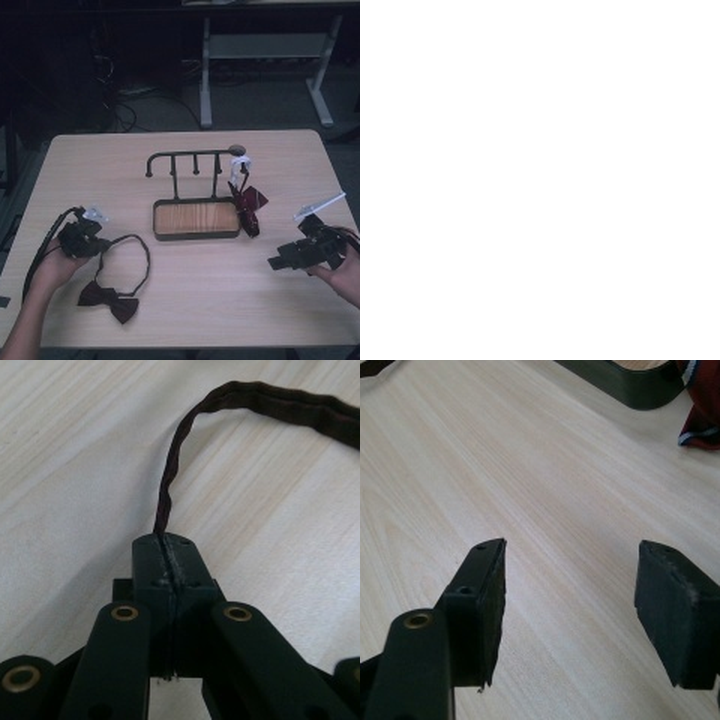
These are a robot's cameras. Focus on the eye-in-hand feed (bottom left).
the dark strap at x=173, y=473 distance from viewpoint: 12.7cm
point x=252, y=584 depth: 12.3cm
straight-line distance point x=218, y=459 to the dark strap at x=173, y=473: 1.9cm
